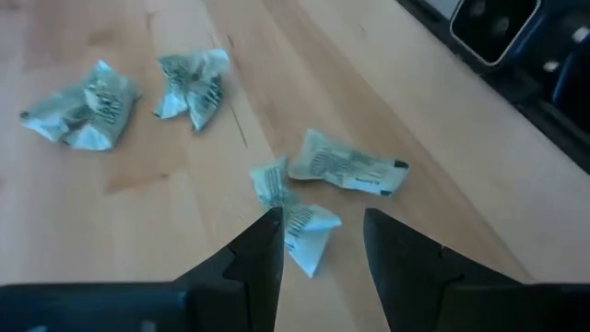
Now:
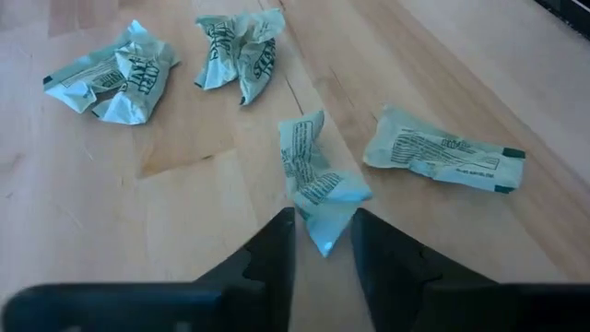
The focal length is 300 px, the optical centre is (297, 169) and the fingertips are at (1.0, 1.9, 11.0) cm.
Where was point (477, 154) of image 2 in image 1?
[374, 165]
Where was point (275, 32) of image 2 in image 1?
[220, 70]
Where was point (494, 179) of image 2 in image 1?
[380, 185]
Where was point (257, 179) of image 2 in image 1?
[205, 192]
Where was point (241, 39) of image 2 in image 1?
[193, 75]
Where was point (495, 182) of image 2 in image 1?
[380, 187]
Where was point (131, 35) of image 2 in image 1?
[98, 73]
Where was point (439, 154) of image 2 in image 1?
[346, 166]
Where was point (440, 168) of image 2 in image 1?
[345, 178]
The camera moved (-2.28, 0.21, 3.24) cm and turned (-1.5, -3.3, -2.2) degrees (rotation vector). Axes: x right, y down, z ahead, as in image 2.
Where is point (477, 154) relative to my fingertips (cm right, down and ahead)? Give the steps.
Match in image 1: (374, 165)
Lens distortion: small
With the camera's turn undone = (374, 165) rotated by (1.5, 3.3, 2.2) degrees = (393, 160)
Parallax in x = 393 - 477 = -84 px
Pixels from centre = 393 - 297 = 96 px
Depth = (focal length × move right - pixels from centre × move ahead) / parallax = (300 × (-2.28) - 96 × 3.24) / (-84) = (-684 - 311.04) / (-84) = -995.04 / (-84) = 11.8 cm
Right of the camera = (x - centre x) × depth / focal length = (477 - 297) × 11.8 / 300 = 7.1 cm
Down from the camera = (y - centre y) × depth / focal length = (154 - 169) × 11.8 / 300 = -0.6 cm
From the fingertips = (right, down, depth) - fingertips = (7.1, -0.6, 11.8) - (1.0, 1.9, 11.0) = (6.1, -2.5, 0.8) cm
Is that point where the fingertips would close? no
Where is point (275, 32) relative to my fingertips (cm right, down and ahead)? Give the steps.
Match in image 1: (220, 70)
Lens distortion: small
With the camera's turn undone = (220, 70) rotated by (1.5, 3.3, 2.2) degrees = (242, 60)
Parallax in x = 242 - 275 = -33 px
Pixels from centre = 242 - 297 = -55 px
Depth = (focal length × move right - pixels from centre × move ahead) / parallax = (300 × (-2.28) - (-55) × 3.24) / (-33) = (-684 - (-178.2)) / (-33) = -505.8 / (-33) = 15.3 cm
Right of the camera = (x - centre x) × depth / focal length = (275 - 297) × 15.3 / 300 = -1.1 cm
Down from the camera = (y - centre y) × depth / focal length = (32 - 169) × 15.3 / 300 = -7.0 cm
From the fingertips = (right, down, depth) - fingertips = (-1.1, -7.0, 15.3) - (1.0, 1.9, 11.0) = (-2.1, -8.9, 4.3) cm
Is that point where the fingertips would close? no
